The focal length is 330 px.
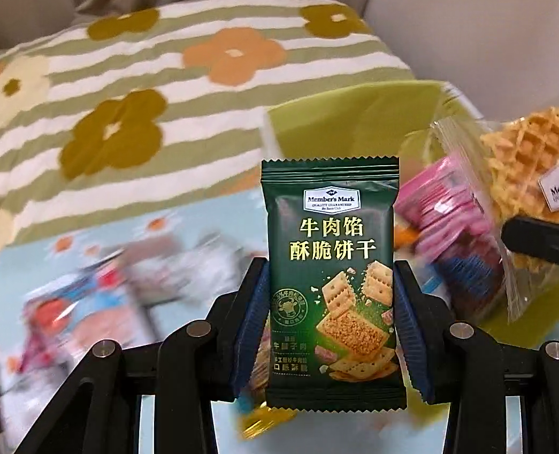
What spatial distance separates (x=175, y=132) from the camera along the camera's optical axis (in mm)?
687

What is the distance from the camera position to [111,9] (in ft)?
3.131

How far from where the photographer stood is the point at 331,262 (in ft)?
0.373

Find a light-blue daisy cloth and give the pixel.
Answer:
(80, 264)

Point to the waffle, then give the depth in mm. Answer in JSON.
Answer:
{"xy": [551, 178], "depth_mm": 114}

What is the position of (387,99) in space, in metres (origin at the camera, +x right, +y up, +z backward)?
(0.127, 0.152, -0.357)

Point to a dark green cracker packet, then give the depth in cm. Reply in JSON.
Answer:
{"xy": [331, 264], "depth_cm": 11.4}

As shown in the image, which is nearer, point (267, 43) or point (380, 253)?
point (380, 253)

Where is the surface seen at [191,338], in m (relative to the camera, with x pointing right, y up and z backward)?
(-0.023, -0.029, -0.080)

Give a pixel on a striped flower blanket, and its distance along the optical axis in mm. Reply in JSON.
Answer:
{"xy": [117, 114], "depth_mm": 688}

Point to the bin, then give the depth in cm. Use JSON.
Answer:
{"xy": [358, 114], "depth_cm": 36.0}

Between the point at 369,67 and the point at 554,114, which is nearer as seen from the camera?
the point at 554,114

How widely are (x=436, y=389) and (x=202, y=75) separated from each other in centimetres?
86.8

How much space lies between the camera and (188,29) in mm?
868

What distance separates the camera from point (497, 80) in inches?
28.77

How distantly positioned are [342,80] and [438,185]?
1.924 feet

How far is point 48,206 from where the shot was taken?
546mm

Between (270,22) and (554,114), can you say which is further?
(270,22)

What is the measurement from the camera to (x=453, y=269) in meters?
0.314

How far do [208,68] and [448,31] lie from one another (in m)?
0.777

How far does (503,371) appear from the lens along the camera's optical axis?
5.8cm

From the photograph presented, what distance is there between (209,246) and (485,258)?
10.85 inches
